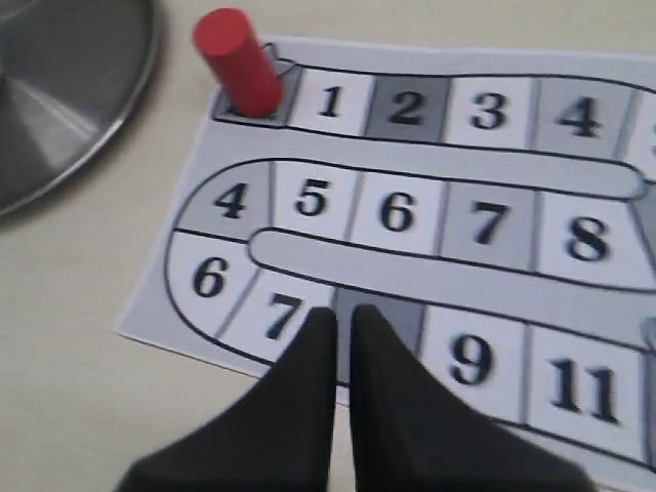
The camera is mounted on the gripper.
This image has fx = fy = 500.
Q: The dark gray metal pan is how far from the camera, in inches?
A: Estimated at 14.2 inches.
